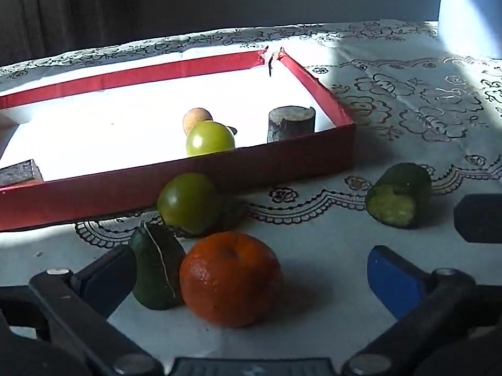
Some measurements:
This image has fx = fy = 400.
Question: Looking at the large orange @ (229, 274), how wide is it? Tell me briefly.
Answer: 1.7 in, roughly.

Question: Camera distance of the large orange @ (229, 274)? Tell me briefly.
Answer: Roughly 6.2 in.

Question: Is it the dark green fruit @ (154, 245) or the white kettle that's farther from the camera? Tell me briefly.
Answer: Looks like the white kettle.

